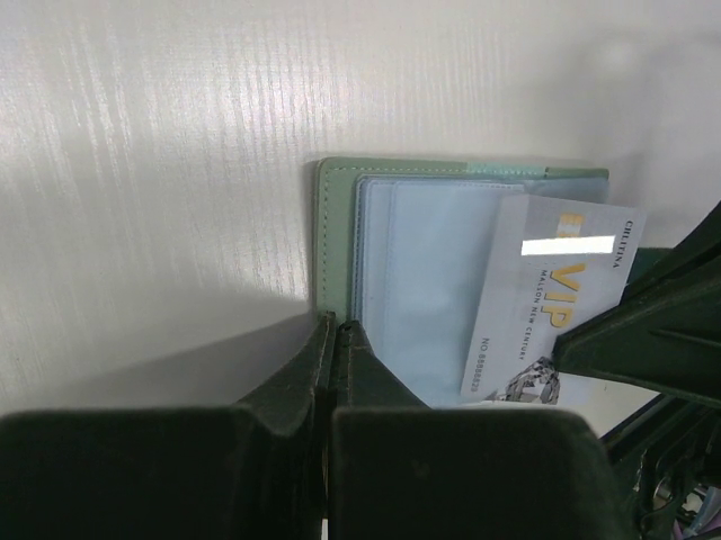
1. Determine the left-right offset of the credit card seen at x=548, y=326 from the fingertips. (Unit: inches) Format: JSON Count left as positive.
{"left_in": -3.1}
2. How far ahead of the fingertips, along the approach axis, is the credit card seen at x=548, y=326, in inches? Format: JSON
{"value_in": 0.5}
